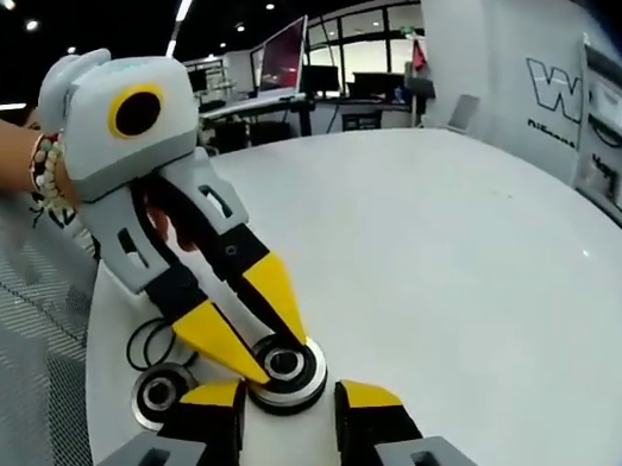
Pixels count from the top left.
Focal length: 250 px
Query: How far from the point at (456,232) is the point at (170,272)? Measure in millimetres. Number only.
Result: 266
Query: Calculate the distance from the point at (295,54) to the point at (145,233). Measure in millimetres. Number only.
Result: 640
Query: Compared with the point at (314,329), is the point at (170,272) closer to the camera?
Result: yes
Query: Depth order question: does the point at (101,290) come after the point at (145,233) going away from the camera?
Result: yes
